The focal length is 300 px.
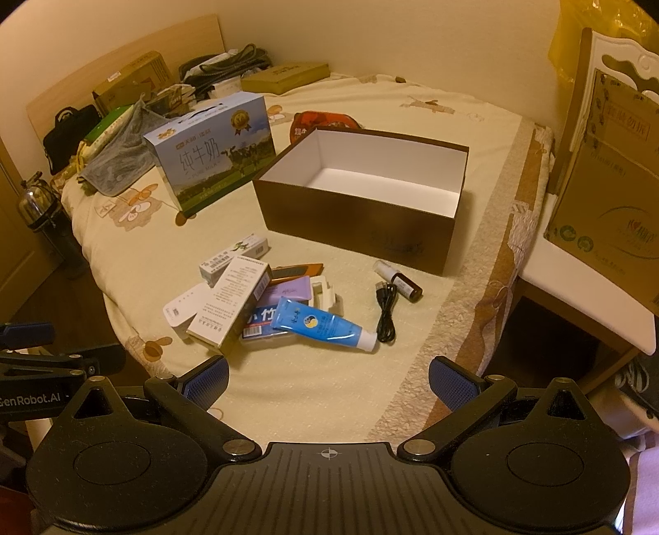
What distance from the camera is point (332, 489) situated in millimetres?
46

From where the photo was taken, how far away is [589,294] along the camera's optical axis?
18.58 inches

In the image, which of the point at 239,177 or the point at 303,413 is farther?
the point at 239,177

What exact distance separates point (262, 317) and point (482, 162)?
25.89 inches

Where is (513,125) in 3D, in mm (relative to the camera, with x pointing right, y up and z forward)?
(639, 549, 815)

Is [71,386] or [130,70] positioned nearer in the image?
[71,386]

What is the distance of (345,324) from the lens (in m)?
0.406

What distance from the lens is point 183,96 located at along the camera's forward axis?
115.4 centimetres

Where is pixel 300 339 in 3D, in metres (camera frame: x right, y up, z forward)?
(-0.038, -0.077, 0.432)

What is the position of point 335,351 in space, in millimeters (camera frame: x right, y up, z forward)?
(10, -90, 415)

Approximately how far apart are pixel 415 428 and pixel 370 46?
1.453 metres

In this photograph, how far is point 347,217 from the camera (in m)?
0.469

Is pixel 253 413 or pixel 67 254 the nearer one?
pixel 253 413

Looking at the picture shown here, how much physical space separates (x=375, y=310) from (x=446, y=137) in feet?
2.080

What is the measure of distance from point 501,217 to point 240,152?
1.929ft

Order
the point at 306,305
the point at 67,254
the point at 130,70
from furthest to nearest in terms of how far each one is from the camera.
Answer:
1. the point at 67,254
2. the point at 130,70
3. the point at 306,305

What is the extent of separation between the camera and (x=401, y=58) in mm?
1037

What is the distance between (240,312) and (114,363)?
0.244m

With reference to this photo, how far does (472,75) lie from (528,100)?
241 mm

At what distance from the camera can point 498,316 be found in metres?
0.466

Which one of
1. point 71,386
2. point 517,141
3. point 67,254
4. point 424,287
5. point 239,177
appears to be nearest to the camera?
point 71,386

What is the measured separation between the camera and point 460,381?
101 mm

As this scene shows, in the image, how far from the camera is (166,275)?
1.793 feet
